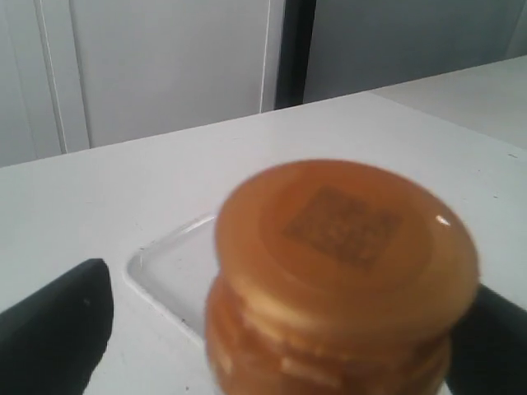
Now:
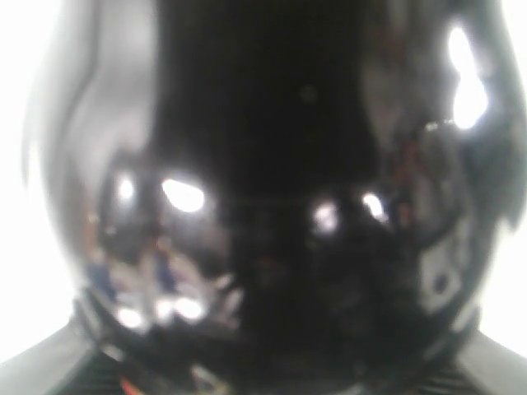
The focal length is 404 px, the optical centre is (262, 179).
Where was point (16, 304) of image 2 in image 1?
out of view
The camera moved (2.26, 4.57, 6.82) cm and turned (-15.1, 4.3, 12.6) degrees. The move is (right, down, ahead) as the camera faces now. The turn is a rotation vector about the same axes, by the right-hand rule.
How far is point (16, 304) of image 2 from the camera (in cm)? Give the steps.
Match in image 1: out of view, so can't triangulate
Depth ~ 21.6 cm
